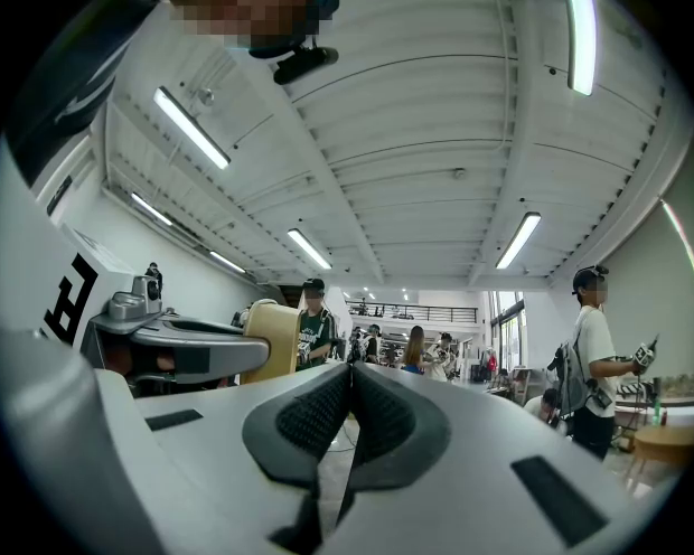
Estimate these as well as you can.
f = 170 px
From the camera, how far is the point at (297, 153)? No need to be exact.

Its depth is about 175 cm.

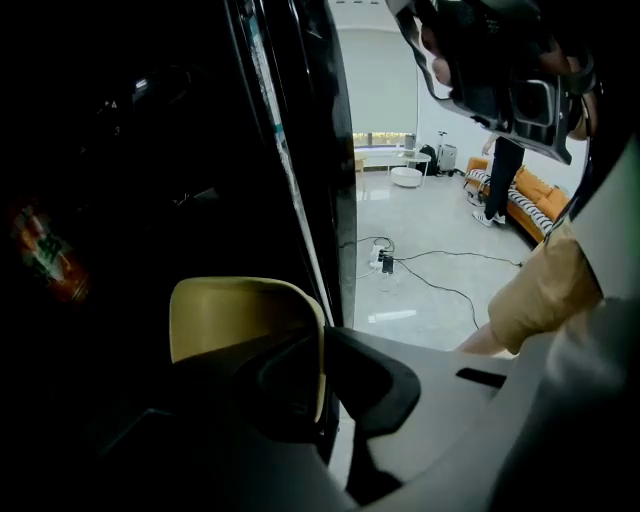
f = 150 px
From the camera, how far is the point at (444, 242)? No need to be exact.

Its depth is about 130 cm.

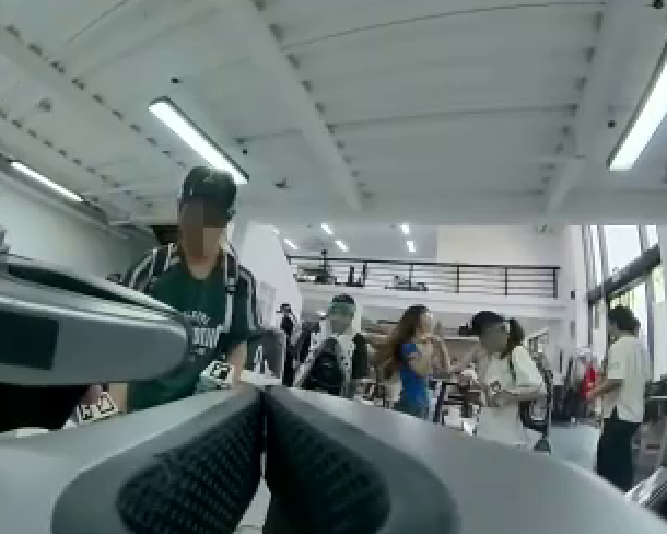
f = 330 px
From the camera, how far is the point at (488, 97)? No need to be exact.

Its depth is about 221 cm.

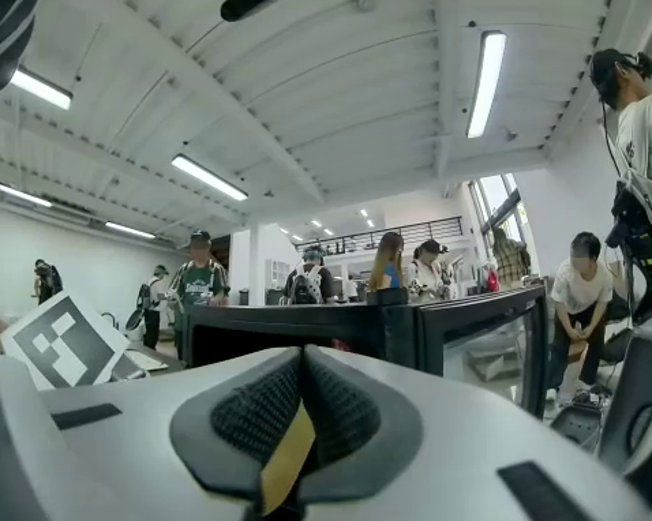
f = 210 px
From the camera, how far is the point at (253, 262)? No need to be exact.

Its depth is about 404 cm.

